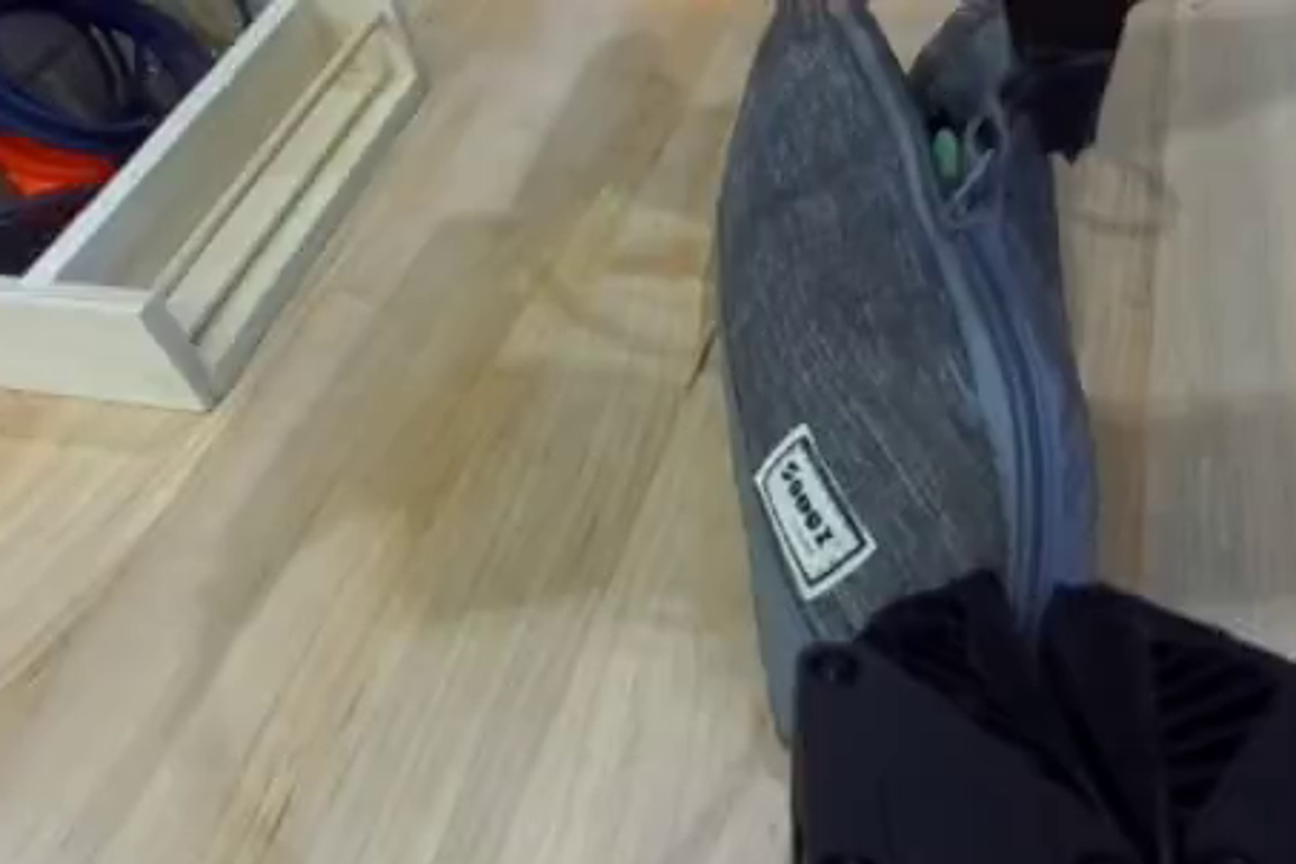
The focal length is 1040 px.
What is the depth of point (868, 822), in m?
0.108
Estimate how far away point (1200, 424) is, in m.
0.303
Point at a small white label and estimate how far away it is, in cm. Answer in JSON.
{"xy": [825, 542], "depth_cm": 22.9}
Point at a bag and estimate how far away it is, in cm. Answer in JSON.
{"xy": [908, 413], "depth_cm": 21.3}
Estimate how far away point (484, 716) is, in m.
0.259
